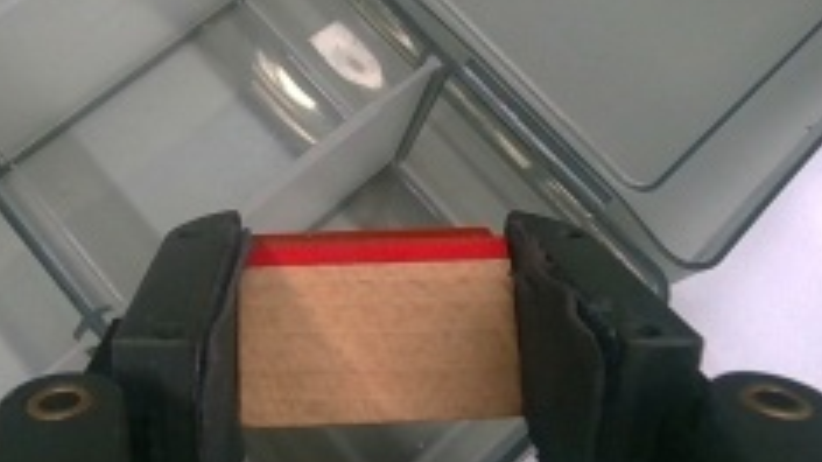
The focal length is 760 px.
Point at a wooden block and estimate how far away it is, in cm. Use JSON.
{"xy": [376, 309], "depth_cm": 8.5}
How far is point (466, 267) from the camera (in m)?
0.09
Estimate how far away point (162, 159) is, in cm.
15.2
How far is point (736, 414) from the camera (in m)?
0.06
